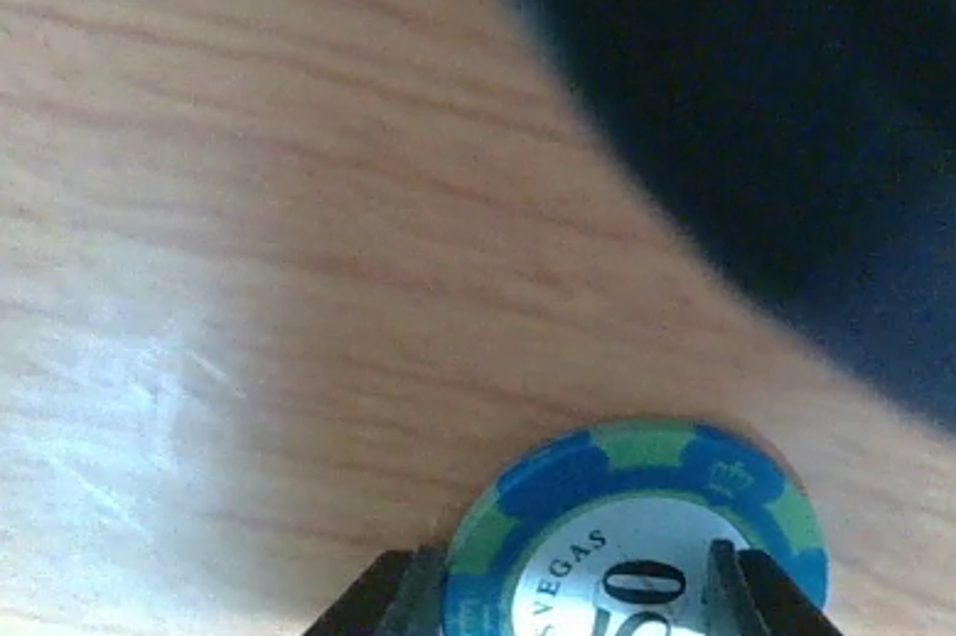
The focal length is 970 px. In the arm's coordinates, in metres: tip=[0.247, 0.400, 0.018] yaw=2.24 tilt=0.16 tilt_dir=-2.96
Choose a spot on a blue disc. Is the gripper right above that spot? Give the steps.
Blue disc: pixel (578, 556)
Going straight down, the gripper lands at: (572, 599)
Gap right in the picture ≈ 0.001 m
Gap up in the picture ≈ 0.006 m
Picture right, in the arm's axes = (cos(yaw), sin(yaw)) = (cos(2.24), sin(2.24)) = (-0.620, 0.784)
Picture up, in the arm's axes = (-sin(yaw), cos(yaw)) = (-0.784, -0.620)
Move = gap right × picture right + gap up × picture up = 0.001 × (-0.620, 0.784) + 0.006 × (-0.784, -0.620) = (-0.005, -0.003) m
Target = tip + move = (0.247, 0.400) + (-0.005, -0.003) = (0.242, 0.397) m
Length of the move = √((-0.005)² + (-0.003)²) = 0.006 m
Lined up (within 0.02 m)? 0.006 < 0.02, so yes
